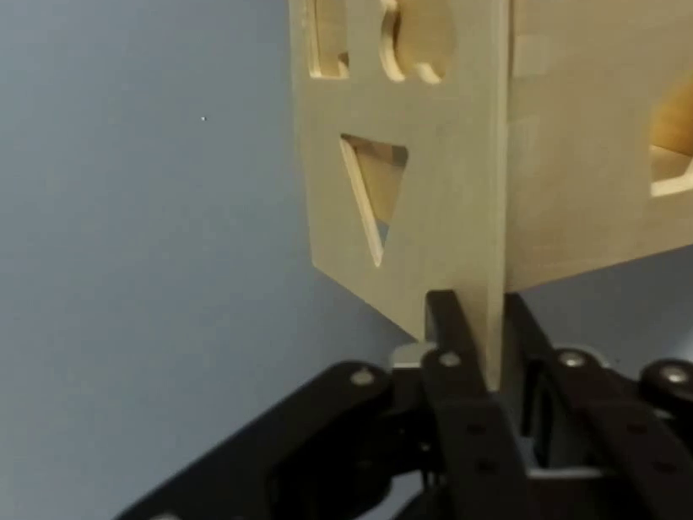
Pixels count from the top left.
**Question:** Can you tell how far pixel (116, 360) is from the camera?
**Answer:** 40.8cm

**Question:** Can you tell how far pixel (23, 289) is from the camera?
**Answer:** 39.2cm

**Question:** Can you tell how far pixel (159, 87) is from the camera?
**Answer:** 49.1cm

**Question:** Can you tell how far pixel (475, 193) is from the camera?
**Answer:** 14.9cm

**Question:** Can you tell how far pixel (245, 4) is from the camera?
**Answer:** 57.0cm

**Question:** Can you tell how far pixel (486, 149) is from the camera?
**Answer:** 14.3cm

